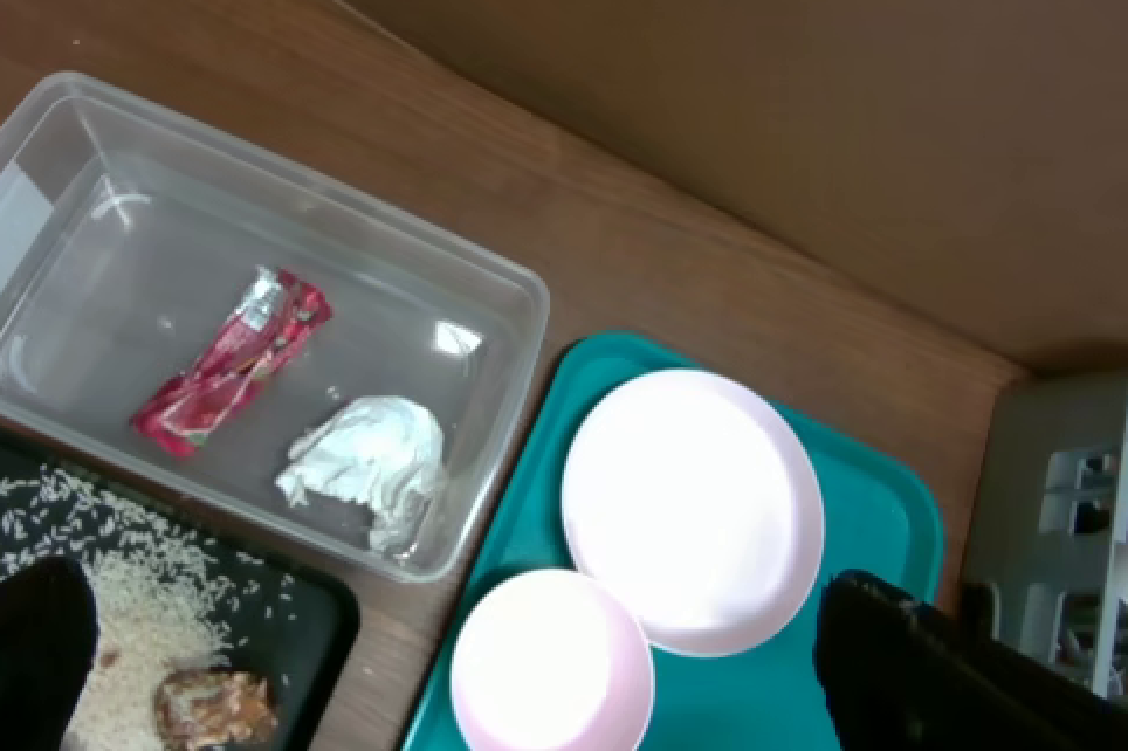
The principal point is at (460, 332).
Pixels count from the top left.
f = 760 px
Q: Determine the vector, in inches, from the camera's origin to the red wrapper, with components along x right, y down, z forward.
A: (-4.4, -0.5, 18.9)
